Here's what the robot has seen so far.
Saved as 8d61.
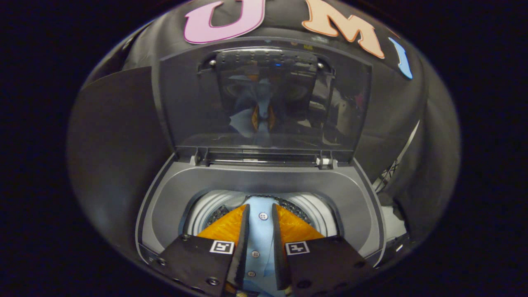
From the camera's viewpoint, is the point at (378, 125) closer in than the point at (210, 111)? No
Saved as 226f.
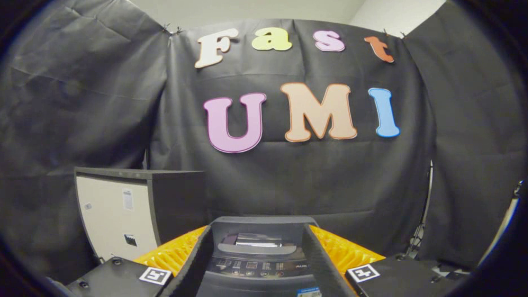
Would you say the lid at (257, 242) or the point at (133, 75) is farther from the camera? The point at (133, 75)
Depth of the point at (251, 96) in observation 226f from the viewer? Around 82 centimeters
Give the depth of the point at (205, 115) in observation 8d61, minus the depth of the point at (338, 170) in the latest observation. -52 centimeters
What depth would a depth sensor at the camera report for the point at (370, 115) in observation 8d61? Around 36 centimeters
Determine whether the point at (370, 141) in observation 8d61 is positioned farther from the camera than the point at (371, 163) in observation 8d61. No
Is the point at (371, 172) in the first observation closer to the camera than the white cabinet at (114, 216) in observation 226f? No
